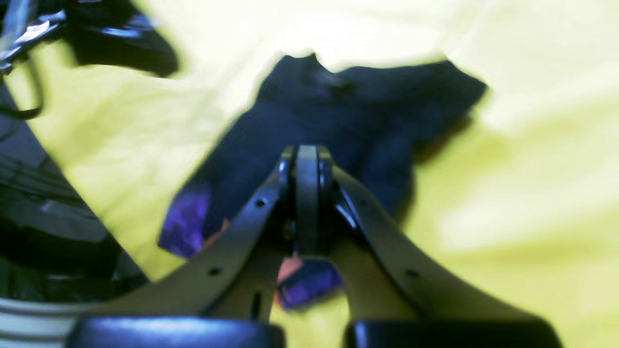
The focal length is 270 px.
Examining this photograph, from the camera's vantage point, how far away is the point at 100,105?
0.38 meters

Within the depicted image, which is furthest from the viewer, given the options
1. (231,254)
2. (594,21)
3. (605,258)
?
(594,21)

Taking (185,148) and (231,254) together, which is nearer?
(231,254)

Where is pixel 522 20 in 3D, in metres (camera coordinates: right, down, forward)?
(0.212, -0.154, 0.261)

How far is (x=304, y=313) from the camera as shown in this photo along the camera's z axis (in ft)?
0.71

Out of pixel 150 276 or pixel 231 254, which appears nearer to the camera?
pixel 231 254

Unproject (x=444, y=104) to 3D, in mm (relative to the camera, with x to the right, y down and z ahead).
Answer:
(119, -62, 235)

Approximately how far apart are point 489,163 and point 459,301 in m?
0.21

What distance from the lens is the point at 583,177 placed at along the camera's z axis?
7.69 inches

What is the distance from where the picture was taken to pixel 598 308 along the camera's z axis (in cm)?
16.5

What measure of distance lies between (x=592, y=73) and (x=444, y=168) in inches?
6.05

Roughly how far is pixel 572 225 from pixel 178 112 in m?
0.40

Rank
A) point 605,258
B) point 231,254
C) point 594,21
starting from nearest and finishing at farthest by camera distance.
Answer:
point 231,254 < point 605,258 < point 594,21

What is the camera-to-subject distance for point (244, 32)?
0.36 meters

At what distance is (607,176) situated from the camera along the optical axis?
191 mm

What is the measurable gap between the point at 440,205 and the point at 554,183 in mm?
83

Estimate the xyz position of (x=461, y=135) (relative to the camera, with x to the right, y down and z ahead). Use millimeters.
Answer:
(135, -35, 235)

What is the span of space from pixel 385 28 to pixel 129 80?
1.186 ft

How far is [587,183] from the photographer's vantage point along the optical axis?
0.19 m

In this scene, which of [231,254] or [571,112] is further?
[571,112]

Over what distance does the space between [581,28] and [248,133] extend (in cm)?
33.2

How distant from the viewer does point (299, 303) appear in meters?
0.21

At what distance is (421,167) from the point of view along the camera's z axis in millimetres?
234
